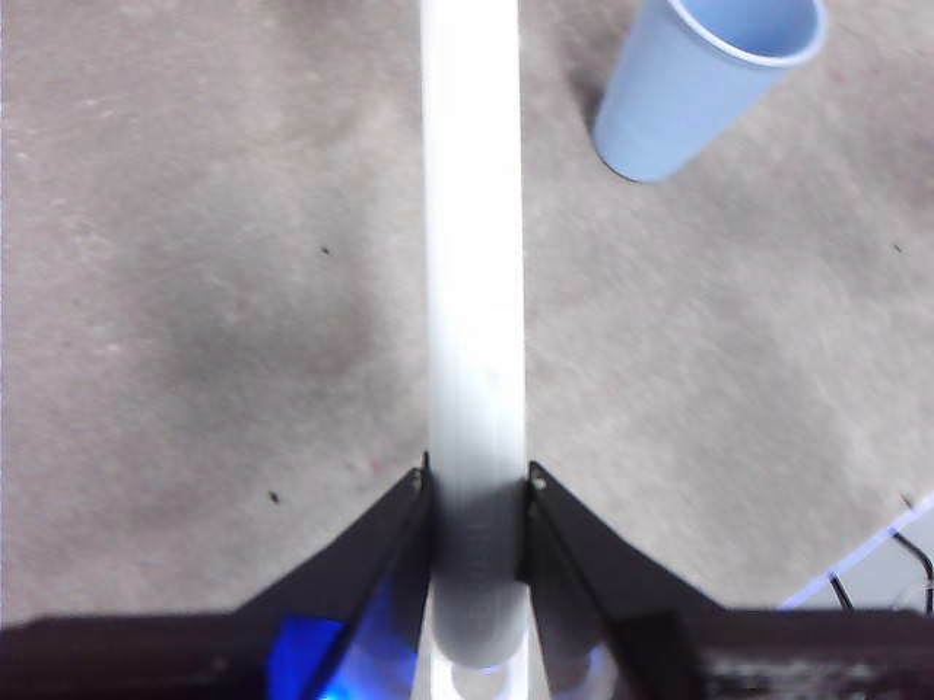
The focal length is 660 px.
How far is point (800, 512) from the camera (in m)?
0.33
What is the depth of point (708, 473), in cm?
32.8
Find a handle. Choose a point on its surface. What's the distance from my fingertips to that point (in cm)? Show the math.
Where the fingertips would meet: at (477, 484), depth ≈ 13.3 cm
Handle: at (472, 290), depth ≈ 11.5 cm
Ahead = object depth - fingertip depth = 11.5 - 13.3 = -1.8 cm
Right of the fingertips ≈ -0.1 cm
Down from the fingertips ≈ -3.7 cm
Total distance = sqrt(ahead^2 + right^2 + down^2) = sqrt((-1.8)^2 + (-0.1)^2 + (-3.7)^2) = 4.1 cm
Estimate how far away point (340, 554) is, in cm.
9.3
